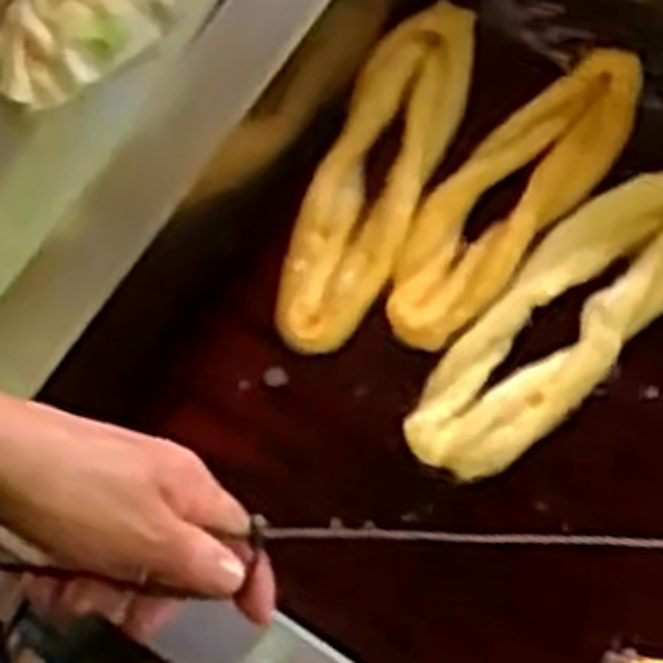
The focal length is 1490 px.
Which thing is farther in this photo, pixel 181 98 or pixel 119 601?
pixel 181 98

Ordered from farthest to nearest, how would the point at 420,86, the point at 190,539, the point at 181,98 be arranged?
the point at 420,86 → the point at 181,98 → the point at 190,539

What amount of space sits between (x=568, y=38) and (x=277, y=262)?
0.915ft

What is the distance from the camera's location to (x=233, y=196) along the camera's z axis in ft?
3.382

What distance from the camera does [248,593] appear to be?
0.651 metres

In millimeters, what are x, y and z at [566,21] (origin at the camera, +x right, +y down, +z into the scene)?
(169, -223, 1070)

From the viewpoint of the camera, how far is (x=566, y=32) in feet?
3.525

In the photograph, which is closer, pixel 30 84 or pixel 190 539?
pixel 190 539

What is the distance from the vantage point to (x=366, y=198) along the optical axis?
0.985 metres

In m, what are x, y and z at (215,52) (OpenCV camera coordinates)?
(-0.070, -0.169, 0.914)

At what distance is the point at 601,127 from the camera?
0.995m

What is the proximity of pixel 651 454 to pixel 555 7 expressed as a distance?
0.346 metres

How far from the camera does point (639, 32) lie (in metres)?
1.046

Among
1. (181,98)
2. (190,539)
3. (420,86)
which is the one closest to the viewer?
(190,539)

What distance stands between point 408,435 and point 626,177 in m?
0.232

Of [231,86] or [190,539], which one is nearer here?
[190,539]

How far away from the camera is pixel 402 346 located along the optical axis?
3.120 feet

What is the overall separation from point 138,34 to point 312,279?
18.6cm

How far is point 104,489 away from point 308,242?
1.302 feet

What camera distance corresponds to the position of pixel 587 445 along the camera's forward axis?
2.992ft

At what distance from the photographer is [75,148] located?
2.855 feet

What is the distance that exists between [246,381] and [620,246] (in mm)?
254

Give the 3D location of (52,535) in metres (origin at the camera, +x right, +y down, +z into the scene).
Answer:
(-0.109, 0.080, 0.592)
